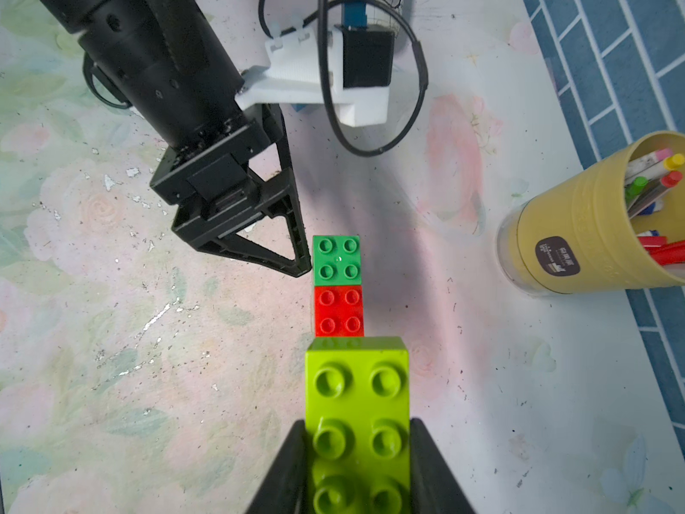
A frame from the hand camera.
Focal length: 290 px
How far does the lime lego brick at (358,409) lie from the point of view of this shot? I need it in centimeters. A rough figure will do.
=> The depth is 8 cm.
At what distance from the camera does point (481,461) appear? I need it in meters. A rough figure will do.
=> I'd estimate 0.32 m.
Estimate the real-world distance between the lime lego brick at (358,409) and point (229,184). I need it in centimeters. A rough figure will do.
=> It comes to 14 cm.
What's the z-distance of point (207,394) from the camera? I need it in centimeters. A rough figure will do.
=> 29 cm from the camera.
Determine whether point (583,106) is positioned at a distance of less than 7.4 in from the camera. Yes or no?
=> no
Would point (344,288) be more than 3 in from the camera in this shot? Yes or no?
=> yes
